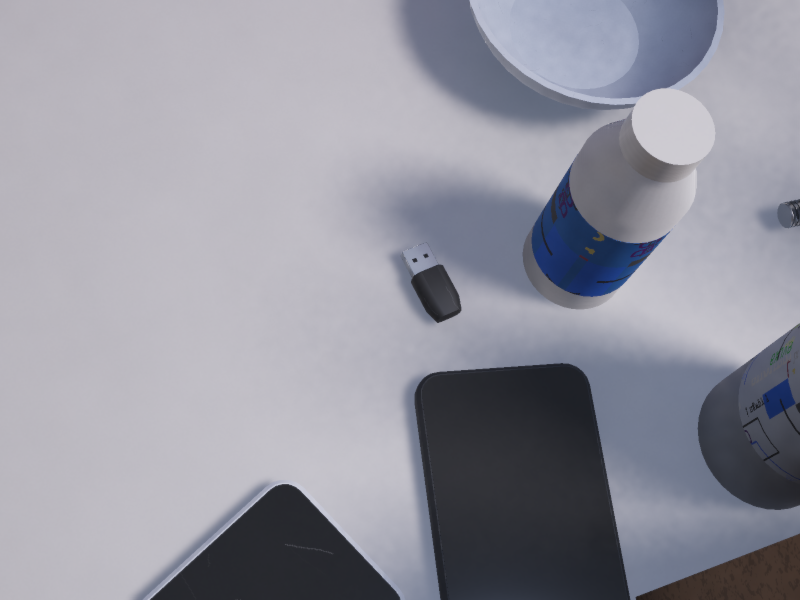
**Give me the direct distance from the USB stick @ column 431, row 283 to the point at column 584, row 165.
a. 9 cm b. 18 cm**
a

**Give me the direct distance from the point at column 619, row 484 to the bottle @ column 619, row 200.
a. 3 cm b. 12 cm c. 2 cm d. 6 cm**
b

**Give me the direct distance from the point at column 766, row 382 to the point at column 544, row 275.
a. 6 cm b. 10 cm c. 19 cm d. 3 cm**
b

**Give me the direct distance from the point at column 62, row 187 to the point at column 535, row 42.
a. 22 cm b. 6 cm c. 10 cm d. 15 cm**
a

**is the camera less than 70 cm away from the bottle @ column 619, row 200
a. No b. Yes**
b

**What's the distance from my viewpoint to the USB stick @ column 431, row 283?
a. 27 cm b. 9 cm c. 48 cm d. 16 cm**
c

